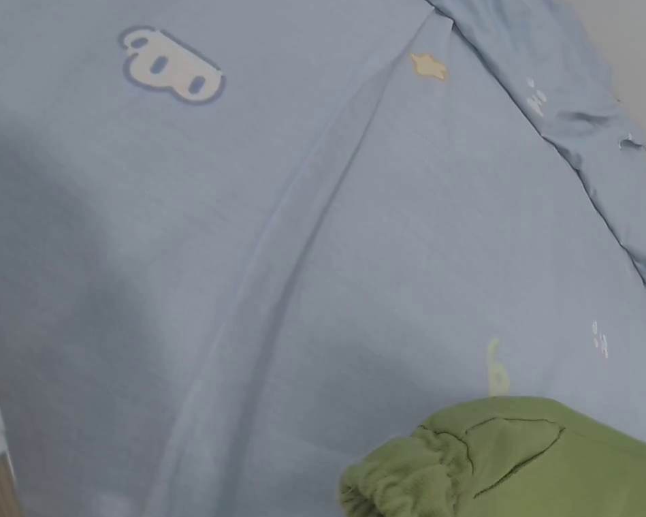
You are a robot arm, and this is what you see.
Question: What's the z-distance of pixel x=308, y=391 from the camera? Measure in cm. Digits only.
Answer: 12.6

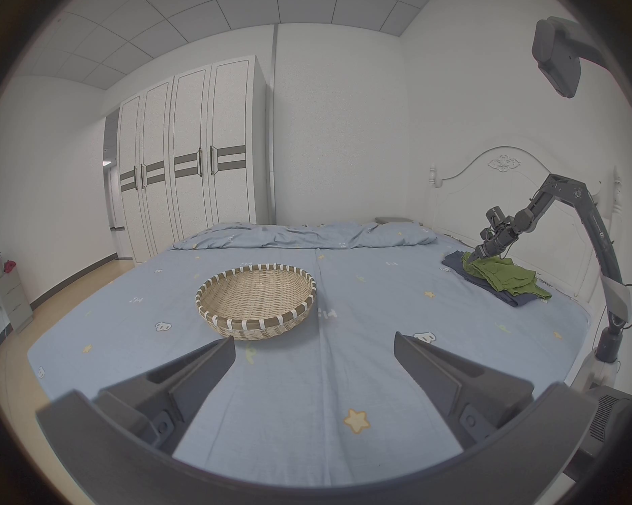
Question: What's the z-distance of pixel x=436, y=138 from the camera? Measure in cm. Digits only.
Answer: 118.5

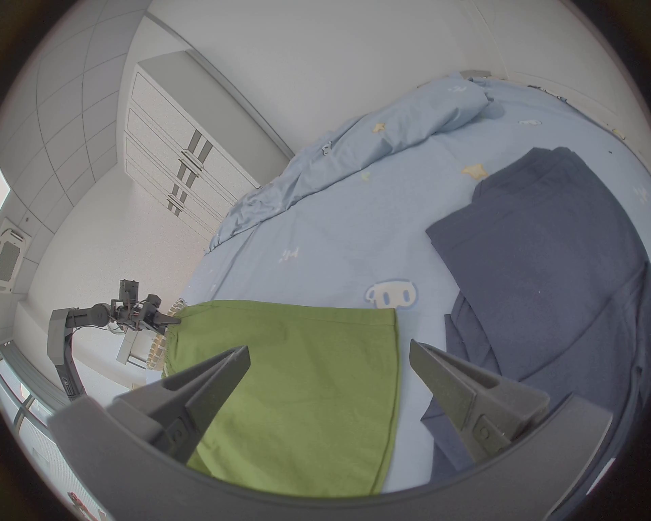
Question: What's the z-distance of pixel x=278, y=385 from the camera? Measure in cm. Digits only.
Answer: 16.8

